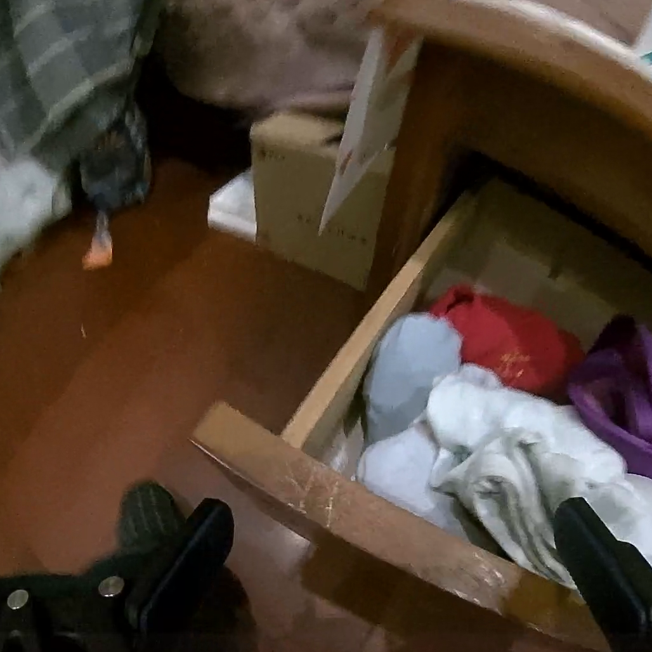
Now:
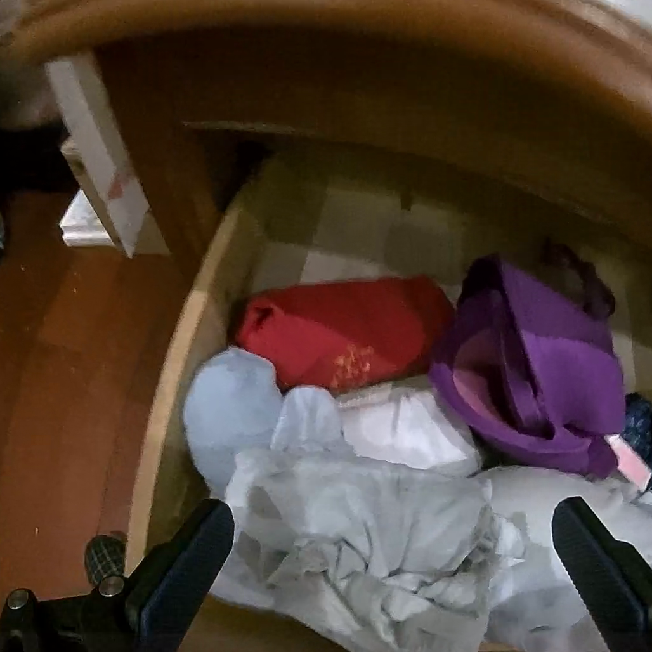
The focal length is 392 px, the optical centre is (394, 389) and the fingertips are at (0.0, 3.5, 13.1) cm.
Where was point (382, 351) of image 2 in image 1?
[534, 364]
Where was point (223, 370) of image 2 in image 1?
[428, 322]
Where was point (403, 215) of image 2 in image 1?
[550, 282]
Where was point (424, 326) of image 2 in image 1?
[565, 359]
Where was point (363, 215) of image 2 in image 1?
[519, 272]
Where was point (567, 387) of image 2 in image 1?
out of view
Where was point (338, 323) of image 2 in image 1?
[512, 328]
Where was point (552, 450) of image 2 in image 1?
out of view
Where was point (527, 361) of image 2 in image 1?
[649, 385]
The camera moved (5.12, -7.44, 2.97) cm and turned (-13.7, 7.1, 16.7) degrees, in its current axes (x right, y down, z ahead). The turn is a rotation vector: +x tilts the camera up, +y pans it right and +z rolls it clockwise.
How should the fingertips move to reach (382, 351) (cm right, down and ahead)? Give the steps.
Match in image 1: (534, 364)
Lens distortion: small
Without the rotation = (534, 364) rotated by (13.7, -7.1, -16.7) degrees = (461, 236)
Disparity in y = 236 - 351 = -115 px
Pixels from centre = 236 - 389 = -153 px
Depth = (focal length * move down - pixels from centre * move ahead) / disparity = (392 * (-7.44) - (-153) * 2.97) / (-115) = (-2916.48 - (-454.41)) / (-115) = -2462.07 / (-115) = 21.4 cm
Right of the camera = (x - centre x) * depth / focal length = (382 - 394) * 21.4 / 392 = -0.7 cm
Down from the camera = (y - centre y) * depth / focal length = (351 - 389) * 21.4 / 392 = -2.1 cm
From the fingertips = (right, down, depth) - fingertips = (-0.7, -2.1, 21.4) - (0.0, 3.5, 13.1) = (-0.7, -5.6, 8.3) cm
Between the fingers? no
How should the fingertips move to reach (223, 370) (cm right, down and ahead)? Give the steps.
Match in image 1: (428, 322)
Lens distortion: small
Without the rotation = (428, 322) rotated by (13.7, -7.1, -16.7) degrees = (344, 220)
Disparity in y = 220 - 370 = -150 px
Pixels from centre = 220 - 389 = -169 px
Depth = (focal length * move down - pixels from centre * move ahead) / disparity = (392 * (-7.44) - (-169) * 2.97) / (-150) = (-2916.48 - (-501.93)) / (-150) = -2414.55 / (-150) = 16.1 cm
Right of the camera: about -7.6 cm
Down from the camera: about -0.8 cm
From the fingertips = (right, down, depth) - fingertips = (-7.6, -0.8, 16.1) - (0.0, 3.5, 13.1) = (-7.6, -4.3, 3.0) cm
Between the fingers? no
